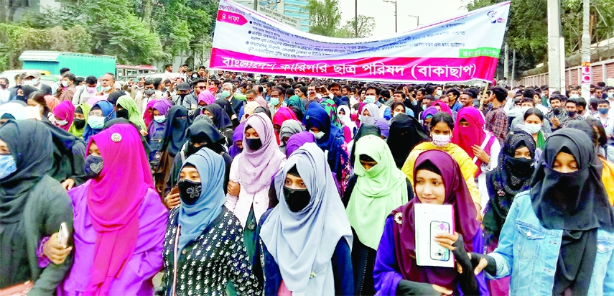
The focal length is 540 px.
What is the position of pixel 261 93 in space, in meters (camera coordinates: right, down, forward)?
(-0.92, -1.10, 10.91)

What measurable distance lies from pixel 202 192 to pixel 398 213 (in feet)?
3.37

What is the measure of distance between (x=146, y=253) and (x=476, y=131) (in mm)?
3554

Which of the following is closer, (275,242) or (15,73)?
(275,242)

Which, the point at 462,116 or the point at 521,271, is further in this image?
the point at 462,116

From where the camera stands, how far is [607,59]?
21266 mm

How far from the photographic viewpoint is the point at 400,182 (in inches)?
133

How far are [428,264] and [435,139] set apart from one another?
2.55 meters

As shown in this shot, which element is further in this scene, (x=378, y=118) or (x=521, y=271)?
(x=378, y=118)

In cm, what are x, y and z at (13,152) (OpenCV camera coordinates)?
(-141, 2, 258)

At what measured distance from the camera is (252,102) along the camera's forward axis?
23.3 ft

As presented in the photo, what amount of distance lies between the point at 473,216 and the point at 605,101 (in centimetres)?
838

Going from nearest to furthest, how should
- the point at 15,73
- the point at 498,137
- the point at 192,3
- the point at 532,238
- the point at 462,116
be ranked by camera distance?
the point at 532,238 < the point at 462,116 < the point at 498,137 < the point at 15,73 < the point at 192,3

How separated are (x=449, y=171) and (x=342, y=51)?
4.76 m

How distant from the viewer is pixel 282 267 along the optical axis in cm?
261

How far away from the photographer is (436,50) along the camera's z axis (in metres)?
6.54

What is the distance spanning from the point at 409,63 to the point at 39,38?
2118 cm

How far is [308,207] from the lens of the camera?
264 centimetres

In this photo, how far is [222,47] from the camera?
23.6 feet

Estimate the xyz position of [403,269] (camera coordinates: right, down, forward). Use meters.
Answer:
(0.42, 0.53, 2.33)

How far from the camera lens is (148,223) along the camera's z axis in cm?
288

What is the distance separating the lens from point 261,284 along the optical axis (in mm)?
2822

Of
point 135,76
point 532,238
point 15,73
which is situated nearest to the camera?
point 532,238
